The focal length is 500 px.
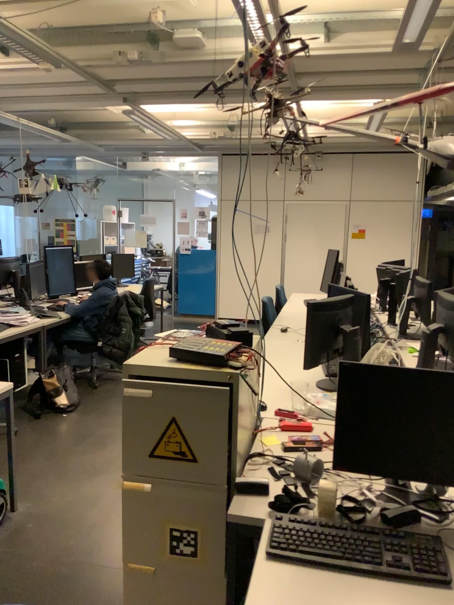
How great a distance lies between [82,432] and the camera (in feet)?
12.6

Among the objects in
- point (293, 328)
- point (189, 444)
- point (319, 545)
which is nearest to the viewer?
point (319, 545)

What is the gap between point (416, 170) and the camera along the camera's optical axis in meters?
3.36

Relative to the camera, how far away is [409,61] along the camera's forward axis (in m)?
3.60

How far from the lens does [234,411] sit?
171 cm

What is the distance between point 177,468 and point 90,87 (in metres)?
3.86

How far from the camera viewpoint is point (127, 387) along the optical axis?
170 cm

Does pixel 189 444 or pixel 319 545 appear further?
pixel 189 444

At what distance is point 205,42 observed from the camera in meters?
3.73

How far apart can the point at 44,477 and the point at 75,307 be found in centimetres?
205

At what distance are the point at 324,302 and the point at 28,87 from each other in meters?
3.41

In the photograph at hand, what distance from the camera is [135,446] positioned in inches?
66.6

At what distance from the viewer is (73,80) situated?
4262 millimetres

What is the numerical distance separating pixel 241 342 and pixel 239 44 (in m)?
2.64

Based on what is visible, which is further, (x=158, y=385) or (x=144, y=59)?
(x=144, y=59)

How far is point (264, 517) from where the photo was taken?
1412mm

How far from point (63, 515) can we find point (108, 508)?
0.78 feet

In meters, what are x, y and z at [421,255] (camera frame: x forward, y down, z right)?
(3.76, -0.30, 1.46)

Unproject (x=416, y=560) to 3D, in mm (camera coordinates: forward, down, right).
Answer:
(1264, 667, 479)

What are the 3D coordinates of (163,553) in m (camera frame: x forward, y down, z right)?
(1.74, 0.89, -0.22)

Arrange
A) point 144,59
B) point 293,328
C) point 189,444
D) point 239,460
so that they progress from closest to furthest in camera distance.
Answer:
point 189,444 < point 239,460 < point 293,328 < point 144,59

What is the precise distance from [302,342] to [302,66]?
2.20 meters
